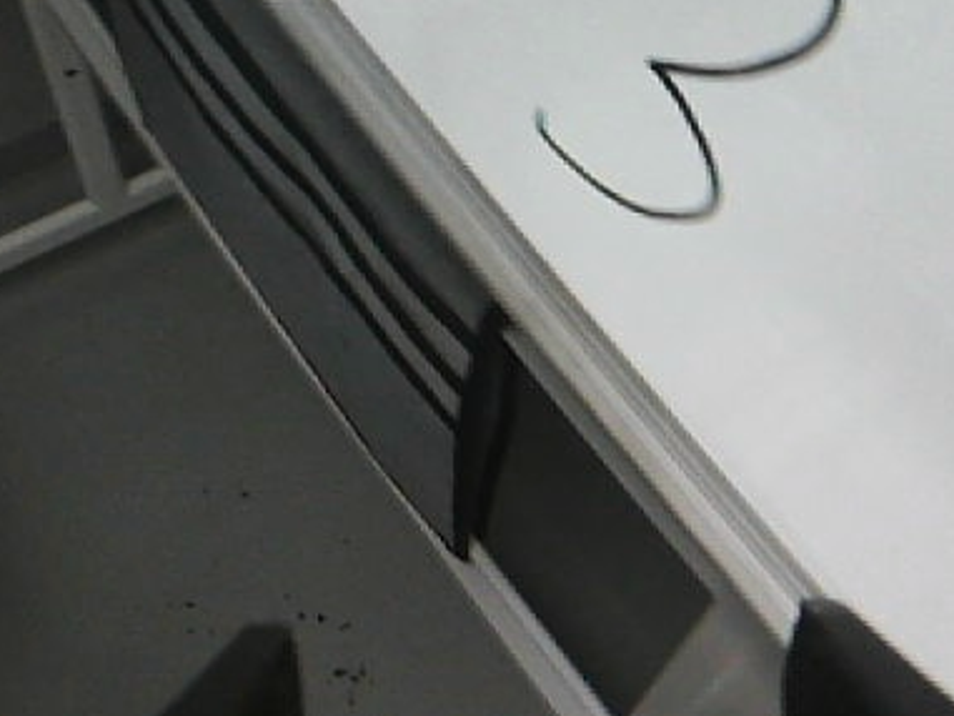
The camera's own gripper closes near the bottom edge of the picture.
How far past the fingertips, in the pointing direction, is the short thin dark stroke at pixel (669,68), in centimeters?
22.4 cm
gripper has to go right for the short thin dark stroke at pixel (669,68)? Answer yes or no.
Yes
